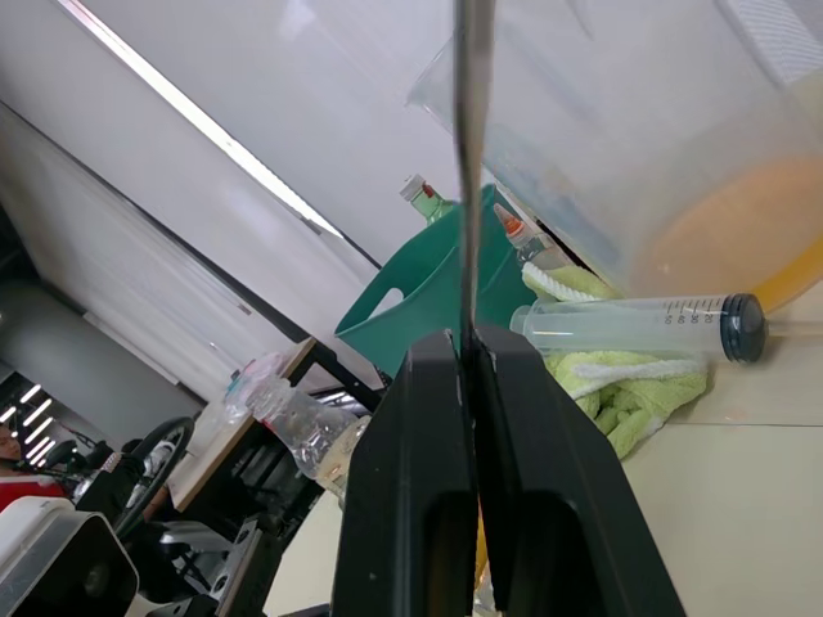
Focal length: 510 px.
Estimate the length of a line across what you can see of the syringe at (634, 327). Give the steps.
True size ≈ 17.3 cm
Edges: (512, 327), (768, 327)
Apparent size = 768 - 512 = 256 px
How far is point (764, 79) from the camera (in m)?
0.290
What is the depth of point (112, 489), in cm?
17.4
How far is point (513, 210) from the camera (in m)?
0.488
